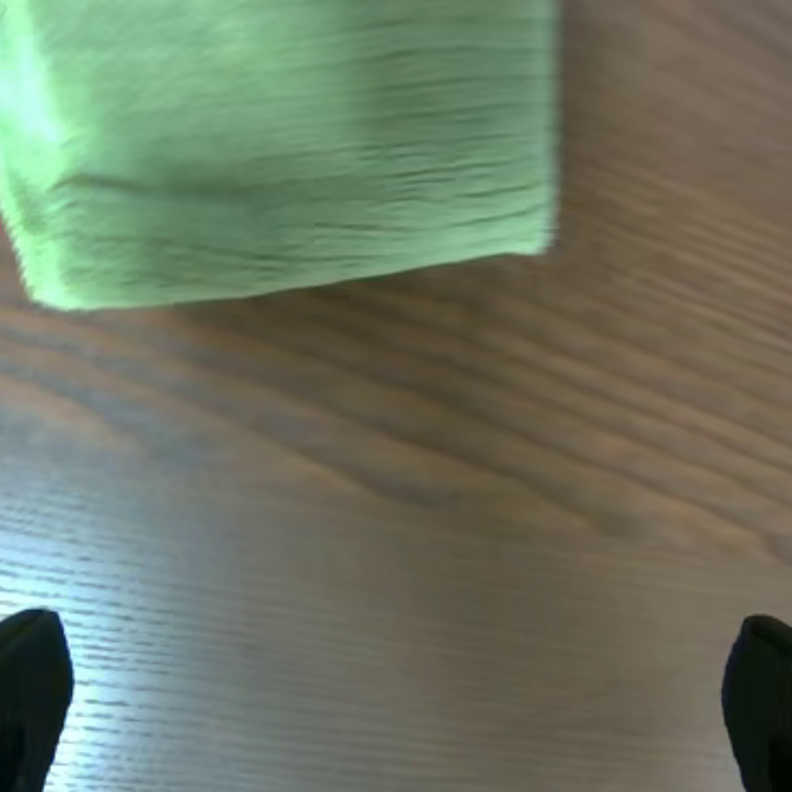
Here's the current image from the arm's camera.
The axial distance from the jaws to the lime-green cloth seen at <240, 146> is 13.0 cm.
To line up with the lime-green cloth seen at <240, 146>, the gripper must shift left.
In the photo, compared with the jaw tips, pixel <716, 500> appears higher.
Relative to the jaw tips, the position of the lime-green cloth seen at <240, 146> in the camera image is higher.
